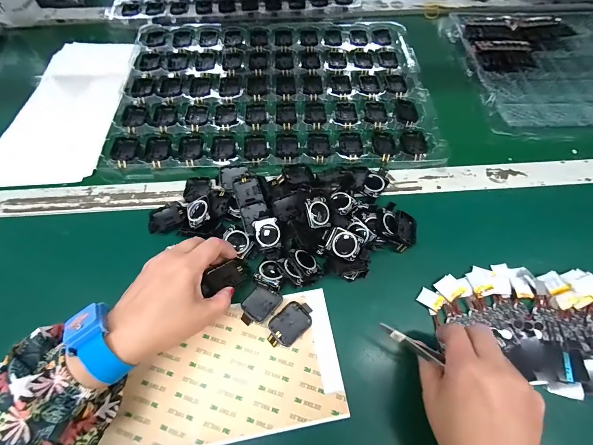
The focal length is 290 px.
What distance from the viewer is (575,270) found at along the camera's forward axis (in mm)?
337

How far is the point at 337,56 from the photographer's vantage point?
0.512 meters

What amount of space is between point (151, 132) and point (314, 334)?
359 millimetres

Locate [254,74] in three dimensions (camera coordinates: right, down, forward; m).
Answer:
(-0.072, -0.249, 0.489)

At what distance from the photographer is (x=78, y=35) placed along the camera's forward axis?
0.633 meters

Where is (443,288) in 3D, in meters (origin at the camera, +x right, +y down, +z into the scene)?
(0.165, 0.075, 0.326)

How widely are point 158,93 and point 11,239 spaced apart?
0.290 m

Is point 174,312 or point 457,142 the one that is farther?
point 457,142

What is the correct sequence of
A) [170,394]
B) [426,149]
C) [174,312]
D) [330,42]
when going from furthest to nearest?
[330,42] → [426,149] → [170,394] → [174,312]

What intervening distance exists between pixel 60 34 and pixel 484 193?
0.863m

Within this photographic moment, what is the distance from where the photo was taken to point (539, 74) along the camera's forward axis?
513 mm

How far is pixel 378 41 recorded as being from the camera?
53.5 cm

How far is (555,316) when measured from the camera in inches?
12.33

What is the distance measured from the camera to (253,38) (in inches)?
20.93

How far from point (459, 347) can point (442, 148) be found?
0.286 metres

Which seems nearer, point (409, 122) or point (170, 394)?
point (170, 394)

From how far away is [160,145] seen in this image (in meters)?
0.415

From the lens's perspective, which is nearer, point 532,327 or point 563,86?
point 532,327

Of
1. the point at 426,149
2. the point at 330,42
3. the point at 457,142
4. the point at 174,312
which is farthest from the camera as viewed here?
the point at 330,42

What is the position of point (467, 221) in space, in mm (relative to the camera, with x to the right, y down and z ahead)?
(221, -2, 375)

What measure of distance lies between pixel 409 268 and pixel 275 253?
162 mm

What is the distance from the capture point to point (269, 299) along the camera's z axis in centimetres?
32.0

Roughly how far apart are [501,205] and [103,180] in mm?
544
